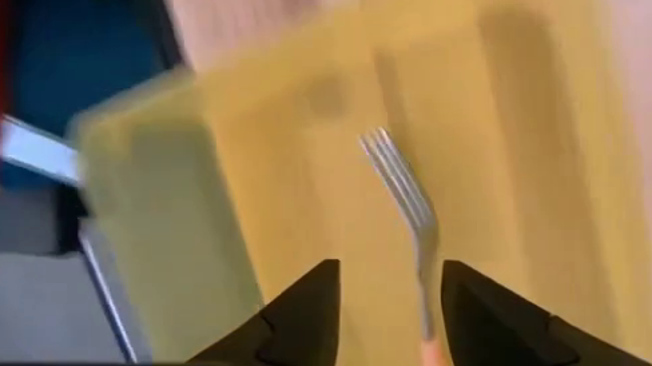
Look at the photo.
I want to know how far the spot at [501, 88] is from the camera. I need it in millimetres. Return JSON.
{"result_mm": 164}
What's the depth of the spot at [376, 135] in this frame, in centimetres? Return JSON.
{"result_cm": 19.3}
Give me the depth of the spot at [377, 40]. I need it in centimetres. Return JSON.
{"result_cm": 18.3}
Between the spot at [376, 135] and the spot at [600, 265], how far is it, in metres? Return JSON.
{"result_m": 0.105}
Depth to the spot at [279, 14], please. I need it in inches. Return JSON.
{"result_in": 7.9}
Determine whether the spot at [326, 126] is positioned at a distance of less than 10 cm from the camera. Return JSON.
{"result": false}
